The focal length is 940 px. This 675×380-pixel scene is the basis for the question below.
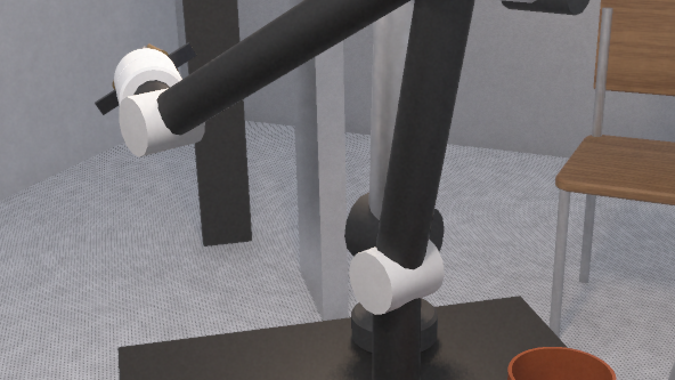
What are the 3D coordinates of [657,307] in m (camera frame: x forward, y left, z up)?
(2.710, -0.911, -0.335)

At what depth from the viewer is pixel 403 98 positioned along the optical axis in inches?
30.32

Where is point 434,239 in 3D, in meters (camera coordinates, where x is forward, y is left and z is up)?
(1.048, -0.108, -0.054)

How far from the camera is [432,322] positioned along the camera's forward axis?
3.507 feet

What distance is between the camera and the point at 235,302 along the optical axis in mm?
2785

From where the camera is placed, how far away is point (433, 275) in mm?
856

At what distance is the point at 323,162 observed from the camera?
2.496m

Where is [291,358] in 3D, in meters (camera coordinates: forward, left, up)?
(1.061, 0.052, -0.191)

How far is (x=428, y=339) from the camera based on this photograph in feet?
3.497

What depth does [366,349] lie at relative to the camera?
1067mm

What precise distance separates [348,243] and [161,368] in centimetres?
25.3

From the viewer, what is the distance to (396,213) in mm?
813

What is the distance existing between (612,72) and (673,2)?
23.8cm

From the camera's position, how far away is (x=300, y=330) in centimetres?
112.3
